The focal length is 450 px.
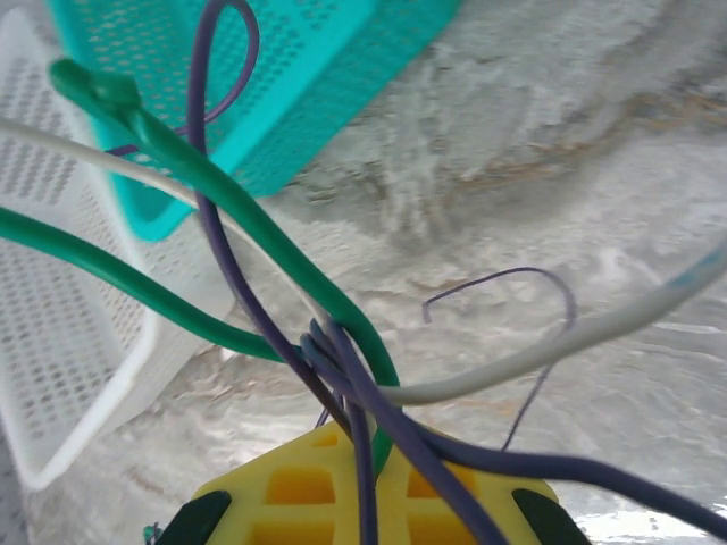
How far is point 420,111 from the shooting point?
281mm

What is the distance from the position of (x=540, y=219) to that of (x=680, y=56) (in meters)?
0.10

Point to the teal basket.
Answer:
[284,69]

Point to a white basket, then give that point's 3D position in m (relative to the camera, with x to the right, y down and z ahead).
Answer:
(57, 341), at (-0.315, 0.070, 0.450)

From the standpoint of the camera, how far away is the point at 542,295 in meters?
0.24

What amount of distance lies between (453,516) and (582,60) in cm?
24.5

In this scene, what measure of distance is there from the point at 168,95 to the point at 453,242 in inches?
9.96

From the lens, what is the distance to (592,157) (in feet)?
0.75

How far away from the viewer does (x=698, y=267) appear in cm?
20.4

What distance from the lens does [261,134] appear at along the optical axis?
0.706 ft

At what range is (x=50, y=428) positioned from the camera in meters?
0.40

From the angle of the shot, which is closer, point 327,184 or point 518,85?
point 518,85

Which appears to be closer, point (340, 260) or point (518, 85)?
point (518, 85)

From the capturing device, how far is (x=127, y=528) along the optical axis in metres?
0.48

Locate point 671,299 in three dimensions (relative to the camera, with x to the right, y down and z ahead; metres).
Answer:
(0.146, 0.012, 0.210)

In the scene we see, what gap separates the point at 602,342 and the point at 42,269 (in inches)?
21.53

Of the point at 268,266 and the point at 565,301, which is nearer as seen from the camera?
the point at 565,301

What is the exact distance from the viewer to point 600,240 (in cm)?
22.7

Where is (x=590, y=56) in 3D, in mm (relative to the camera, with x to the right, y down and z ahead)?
(117, -112, 228)
